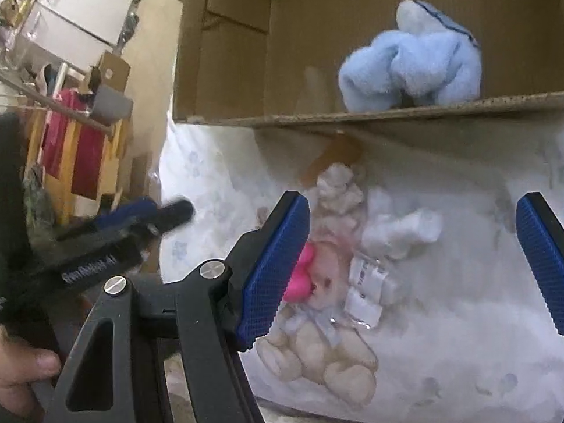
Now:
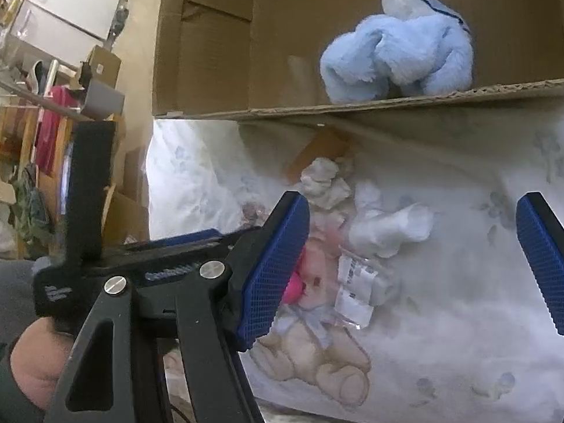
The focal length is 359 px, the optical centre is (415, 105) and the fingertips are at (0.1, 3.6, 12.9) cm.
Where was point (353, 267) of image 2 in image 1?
[364, 268]
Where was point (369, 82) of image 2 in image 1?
[385, 93]
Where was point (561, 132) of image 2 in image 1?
[563, 141]
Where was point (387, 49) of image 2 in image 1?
[402, 62]
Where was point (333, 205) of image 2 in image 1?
[346, 209]
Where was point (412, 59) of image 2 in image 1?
[425, 72]
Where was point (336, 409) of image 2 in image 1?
[342, 409]
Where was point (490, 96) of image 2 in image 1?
[497, 107]
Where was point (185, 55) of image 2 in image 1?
[205, 63]
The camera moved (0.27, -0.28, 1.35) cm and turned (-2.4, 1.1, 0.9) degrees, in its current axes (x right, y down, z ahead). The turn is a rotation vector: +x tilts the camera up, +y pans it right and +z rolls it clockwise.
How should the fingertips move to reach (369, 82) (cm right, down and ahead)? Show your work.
Same point in image 1: (385, 93)
Lens distortion: small
With the camera's turn undone = (385, 93) rotated by (2.4, -1.1, -0.9) degrees = (378, 78)
Shift in x = 378 − 369 = 9 px, too small to triangulate
Depth ≈ 18.8 cm
Right of the camera = (x − centre x) × depth ÷ focal length = (369 − 415) × 18.8 ÷ 359 = -2.4 cm
Down from the camera = (y − centre y) × depth ÷ focal length = (82 − 105) × 18.8 ÷ 359 = -1.2 cm
Offset = (right, down, depth) − fingertips = (-2.4, -1.2, 18.8) − (0.1, 3.6, 12.9) = (-2.5, -4.8, 5.9) cm
Would the fingertips close on that exact spot? no
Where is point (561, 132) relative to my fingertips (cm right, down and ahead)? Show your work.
Same point in image 1: (563, 141)
Lens distortion: small
With the camera's turn undone = (563, 141) rotated by (2.4, -1.1, -0.9) degrees = (555, 123)
Shift in y = 123 − 132 = -9 px, too small to triangulate
Depth ≈ 18.5 cm
Right of the camera ≈ 8.0 cm
Down from the camera ≈ 1.4 cm
Offset = (right, down, depth) − fingertips = (8.0, 1.4, 18.5) − (0.1, 3.6, 12.9) = (7.9, -2.2, 5.6) cm
Would the fingertips close on that exact spot? no
